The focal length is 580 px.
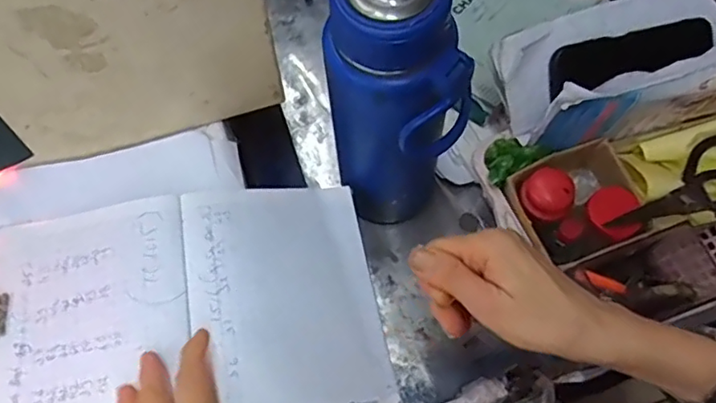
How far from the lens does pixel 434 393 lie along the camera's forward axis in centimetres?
54.9

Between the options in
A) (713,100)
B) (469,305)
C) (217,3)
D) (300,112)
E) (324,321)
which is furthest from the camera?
(300,112)

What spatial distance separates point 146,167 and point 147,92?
6.7 cm

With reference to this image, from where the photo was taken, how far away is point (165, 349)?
0.44 m

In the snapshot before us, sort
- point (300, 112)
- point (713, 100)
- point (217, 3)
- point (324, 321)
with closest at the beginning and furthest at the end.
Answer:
point (217, 3) < point (324, 321) < point (713, 100) < point (300, 112)

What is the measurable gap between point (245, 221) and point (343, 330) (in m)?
0.12

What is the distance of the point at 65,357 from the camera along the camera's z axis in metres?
0.44

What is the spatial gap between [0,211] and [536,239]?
46.5 cm

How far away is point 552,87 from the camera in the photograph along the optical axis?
21.73 inches

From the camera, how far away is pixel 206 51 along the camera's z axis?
0.47 meters

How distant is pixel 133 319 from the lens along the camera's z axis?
447 millimetres

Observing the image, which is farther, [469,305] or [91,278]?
[91,278]

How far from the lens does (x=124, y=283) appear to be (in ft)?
1.51

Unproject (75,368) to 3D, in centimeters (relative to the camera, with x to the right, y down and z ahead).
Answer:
(-21.3, 12.6, 43.4)

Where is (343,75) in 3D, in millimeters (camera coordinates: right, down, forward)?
(-11, -91, 422)

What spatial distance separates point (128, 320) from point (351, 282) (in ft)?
0.59

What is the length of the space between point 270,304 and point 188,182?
0.432 feet

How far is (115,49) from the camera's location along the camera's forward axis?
43.1 centimetres

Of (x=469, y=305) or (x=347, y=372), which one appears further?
(x=347, y=372)

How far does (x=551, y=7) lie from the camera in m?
0.74

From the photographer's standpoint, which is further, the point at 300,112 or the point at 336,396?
the point at 300,112

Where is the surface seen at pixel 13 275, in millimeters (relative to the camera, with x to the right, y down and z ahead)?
(-281, 61, 468)

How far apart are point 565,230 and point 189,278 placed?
0.32 metres
